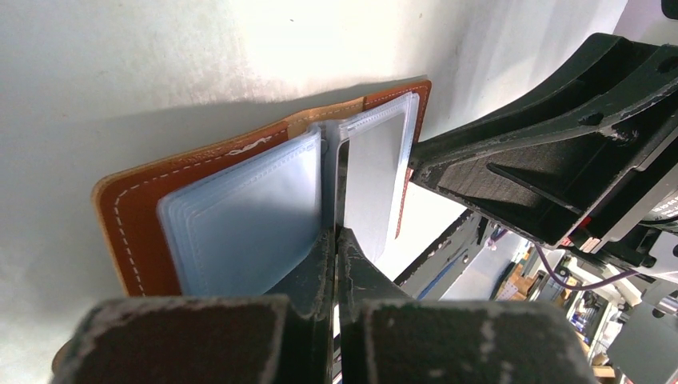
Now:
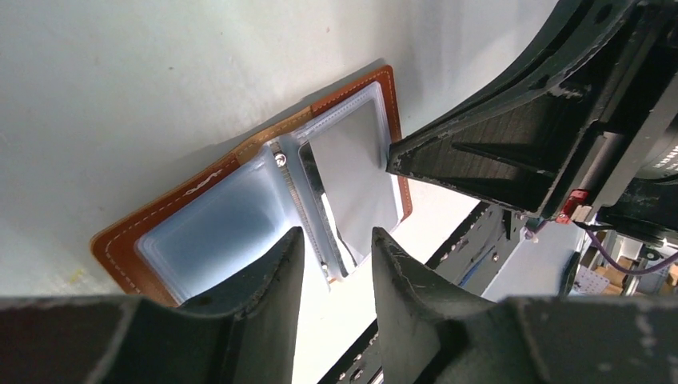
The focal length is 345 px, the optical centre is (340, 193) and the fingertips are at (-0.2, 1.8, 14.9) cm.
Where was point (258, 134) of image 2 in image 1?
[311, 111]
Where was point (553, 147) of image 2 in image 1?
[580, 183]
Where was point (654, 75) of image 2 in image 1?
out of view
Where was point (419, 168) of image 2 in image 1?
[446, 183]
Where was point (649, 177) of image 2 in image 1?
[646, 219]
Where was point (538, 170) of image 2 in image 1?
[566, 204]
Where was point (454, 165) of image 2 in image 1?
[482, 185]
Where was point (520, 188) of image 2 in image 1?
[536, 217]
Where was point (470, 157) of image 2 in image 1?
[500, 180]
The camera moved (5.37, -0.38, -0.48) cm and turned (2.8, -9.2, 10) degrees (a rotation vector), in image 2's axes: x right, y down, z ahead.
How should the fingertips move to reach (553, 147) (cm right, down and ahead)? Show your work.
Same point in image 1: (580, 183)
Lens distortion: small
With the camera's turn undone = (580, 183) rotated by (-2.8, 9.2, -10) degrees = (667, 147)
Parallax in x = 667 - 553 = 114 px
Pixels from centre = 667 - 340 = 327 px
Depth = (focal length * move right - pixels from centre * move ahead) / parallax = (345 * 5.37 - 327 * (-0.48)) / 114 = (1852.65 - (-156.96)) / 114 = 2009.61 / 114 = 17.6 cm
Right of the camera = (x - centre x) * depth / focal length = (553 - 340) * 17.6 / 345 = 10.9 cm
Down from the camera = (y - centre y) * depth / focal length = (147 - 193) * 17.6 / 345 = -2.3 cm
Offset = (right, down, depth) - fingertips = (10.9, -2.3, 17.6) - (-0.2, 1.8, 14.9) = (11.1, -4.1, 2.7) cm
Would the fingertips close on that exact spot? no
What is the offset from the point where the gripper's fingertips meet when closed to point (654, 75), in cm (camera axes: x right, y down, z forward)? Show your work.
Same point in image 1: out of view, so can't triangulate
Estimated depth: about 13.8 cm
Right of the camera: about 12.7 cm
Down from the camera: about -4.8 cm
Offset = (right, down, depth) - fingertips = (12.7, -4.8, 13.8) - (-0.2, 1.8, 14.9) = (12.9, -6.6, -1.1) cm
Would the fingertips close on that exact spot? no
